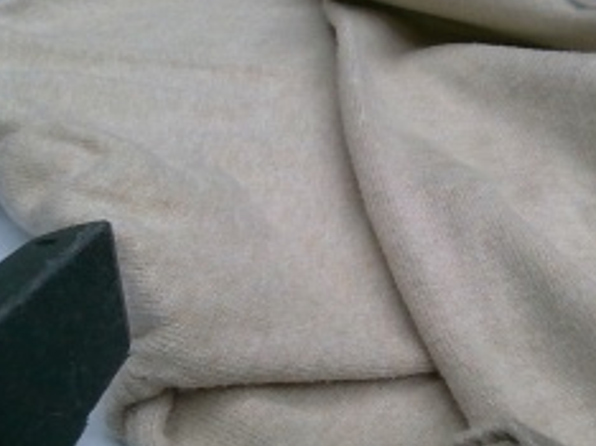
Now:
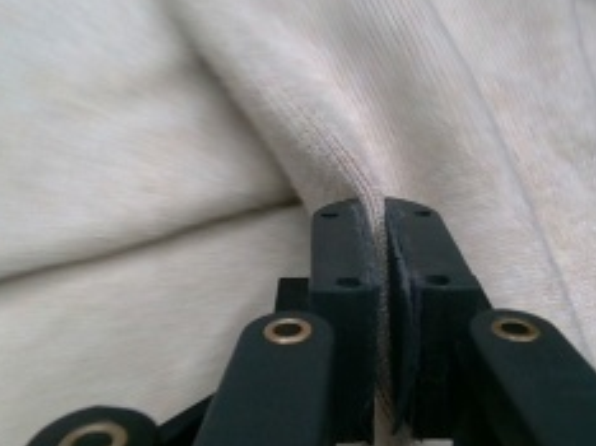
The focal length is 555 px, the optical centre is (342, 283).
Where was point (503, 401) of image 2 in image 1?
on the gripper
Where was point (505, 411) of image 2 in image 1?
on the gripper
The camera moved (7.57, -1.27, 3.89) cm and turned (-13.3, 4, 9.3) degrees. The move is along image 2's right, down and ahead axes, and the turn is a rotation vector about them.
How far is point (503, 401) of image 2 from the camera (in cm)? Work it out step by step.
Match in image 1: it moves with the camera, so can't triangulate
Estimated depth ≈ 6.7 cm
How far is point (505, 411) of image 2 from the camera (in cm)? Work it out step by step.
Match in image 1: it moves with the camera, so can't triangulate
Estimated depth ≈ 6.6 cm
